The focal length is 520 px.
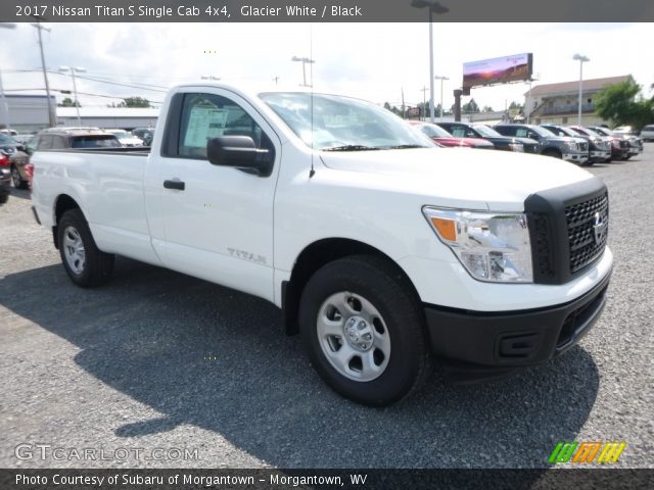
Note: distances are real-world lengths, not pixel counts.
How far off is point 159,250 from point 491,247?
9.25ft

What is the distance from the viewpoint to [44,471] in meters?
2.57

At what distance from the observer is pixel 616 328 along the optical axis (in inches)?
160

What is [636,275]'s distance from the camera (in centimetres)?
537

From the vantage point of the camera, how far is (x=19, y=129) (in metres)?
77.1

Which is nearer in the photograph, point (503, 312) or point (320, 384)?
point (503, 312)

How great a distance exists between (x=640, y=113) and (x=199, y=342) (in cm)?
7115

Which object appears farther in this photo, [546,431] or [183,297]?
[183,297]

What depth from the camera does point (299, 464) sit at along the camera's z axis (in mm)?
2572

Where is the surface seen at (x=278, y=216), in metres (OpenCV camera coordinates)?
(-0.31, -0.18, 3.28)

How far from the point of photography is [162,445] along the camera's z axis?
2.73 m

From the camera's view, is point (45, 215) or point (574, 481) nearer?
point (574, 481)

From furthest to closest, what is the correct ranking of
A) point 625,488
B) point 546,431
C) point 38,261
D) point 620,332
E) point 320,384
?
1. point 38,261
2. point 620,332
3. point 320,384
4. point 546,431
5. point 625,488

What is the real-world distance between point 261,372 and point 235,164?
141 centimetres

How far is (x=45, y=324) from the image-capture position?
4.46m

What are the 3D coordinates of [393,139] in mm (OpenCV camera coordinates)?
(517, -817, 3980)

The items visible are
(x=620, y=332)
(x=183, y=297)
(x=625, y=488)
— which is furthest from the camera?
(x=183, y=297)

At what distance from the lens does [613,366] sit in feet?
11.4

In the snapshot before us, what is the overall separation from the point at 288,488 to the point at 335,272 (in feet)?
3.84

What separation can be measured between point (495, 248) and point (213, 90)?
2.51 metres

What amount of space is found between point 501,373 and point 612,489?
687mm

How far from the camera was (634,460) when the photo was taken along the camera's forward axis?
255 cm

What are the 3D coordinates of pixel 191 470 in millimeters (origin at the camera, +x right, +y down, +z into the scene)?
(-672, 1118, 2557)
